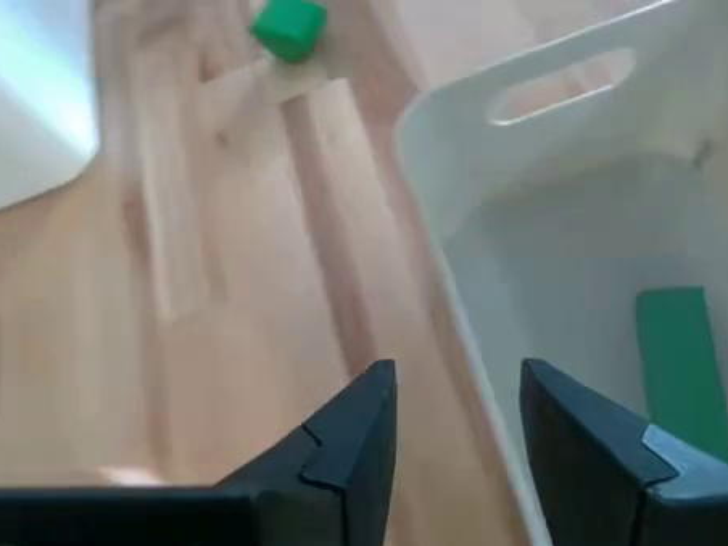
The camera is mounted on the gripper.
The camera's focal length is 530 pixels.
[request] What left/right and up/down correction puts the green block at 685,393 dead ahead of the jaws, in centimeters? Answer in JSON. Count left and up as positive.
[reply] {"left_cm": -9.1, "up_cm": -5.0}
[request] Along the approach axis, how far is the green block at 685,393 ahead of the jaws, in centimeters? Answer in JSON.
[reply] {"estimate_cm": 7.6}
